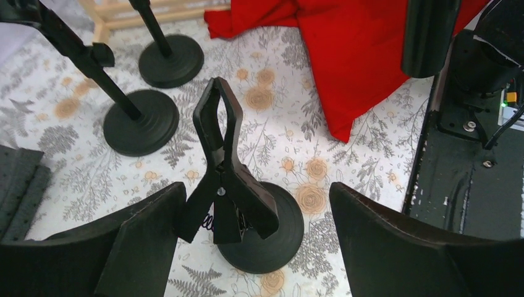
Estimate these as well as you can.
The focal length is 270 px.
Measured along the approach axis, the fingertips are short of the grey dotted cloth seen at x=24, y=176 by 114 millimeters.
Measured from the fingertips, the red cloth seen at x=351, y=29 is 396 millimeters away.
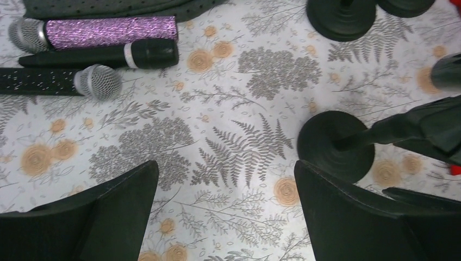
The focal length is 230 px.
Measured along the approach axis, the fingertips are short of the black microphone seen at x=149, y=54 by 214 millimeters.
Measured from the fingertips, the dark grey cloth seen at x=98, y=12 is 354 millimeters away.
